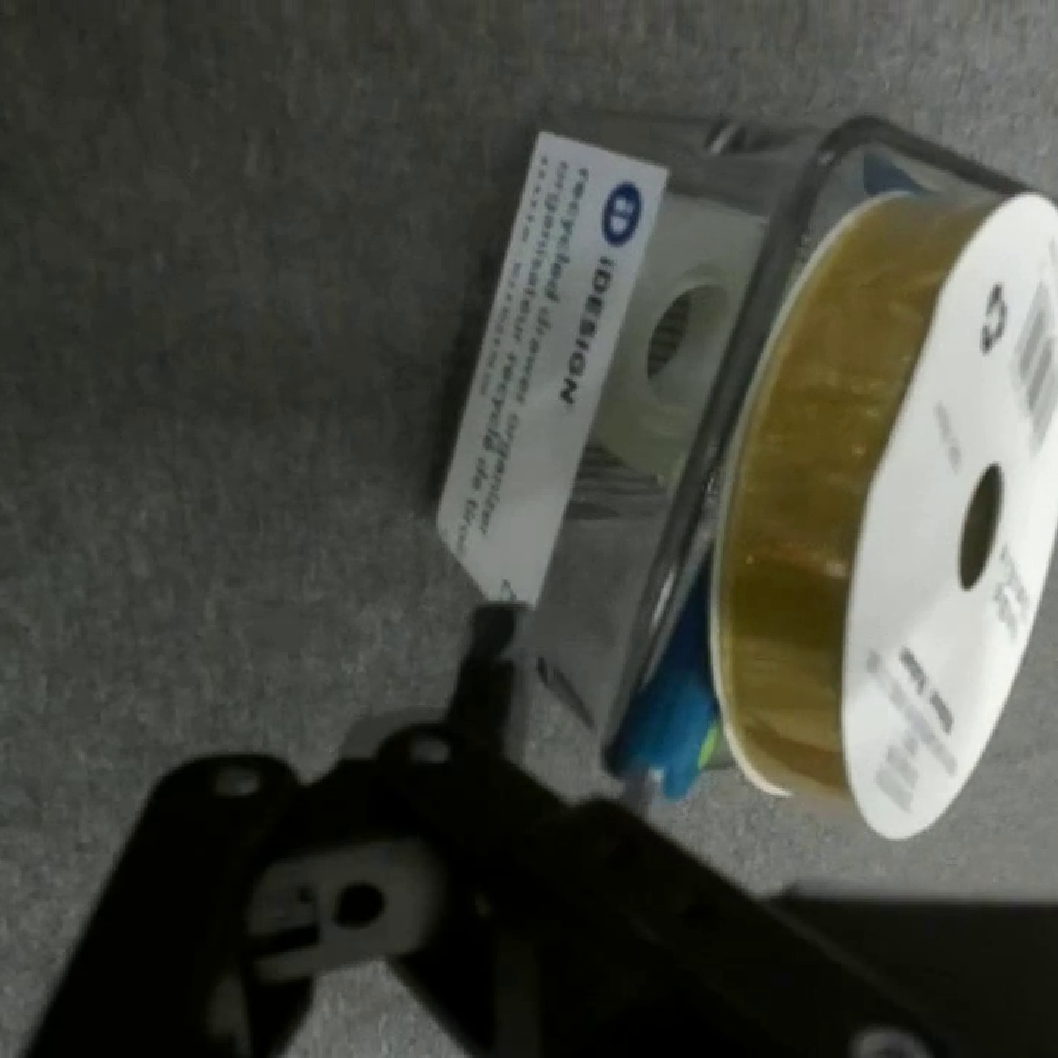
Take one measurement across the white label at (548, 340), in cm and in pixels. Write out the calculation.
Real size: about 7.6 cm
Edge pixels: (476, 582), (605, 150)
Size in the image = sqrt((605 - 476)^2 + (582 - 150)^2) = 451 px
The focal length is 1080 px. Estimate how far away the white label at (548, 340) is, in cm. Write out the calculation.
Depth = focal length * real size / size in the image = 1080 * 7.6 / 451 = 18.2 cm
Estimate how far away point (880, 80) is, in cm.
24.2
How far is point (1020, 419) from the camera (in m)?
0.17
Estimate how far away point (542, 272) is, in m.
0.18
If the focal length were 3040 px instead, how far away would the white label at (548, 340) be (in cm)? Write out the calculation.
Depth = focal length * real size / size in the image = 3040 * 7.6 / 451 = 51.2 cm
